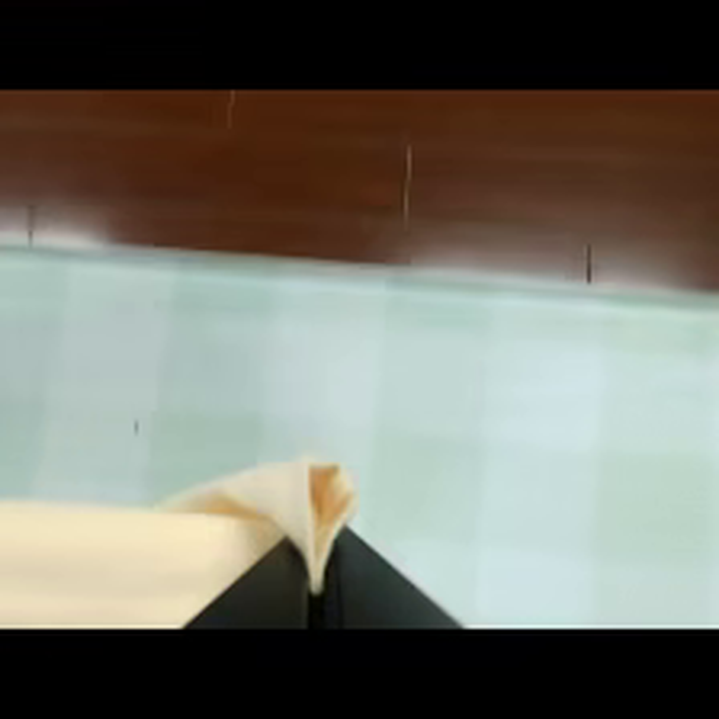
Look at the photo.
Checking: how far is the point at [325, 454] from my camera right now? (in centimeters) Leave out the unit.
27.1
What's the z-distance of the point at [316, 184] from the camera? (in centimeters) Leave out the unit.
29.1
Tell me the distance between the camera and the point at [62, 162]. (in centimeters) Leave out the unit.
29.3
Please report the distance between the lens and the point at [117, 165]. (in centimeters) Leave out the unit.
29.2
How far is the point at [345, 226] from me, looking through this camera? (in centimeters) Leave out the unit.
28.7
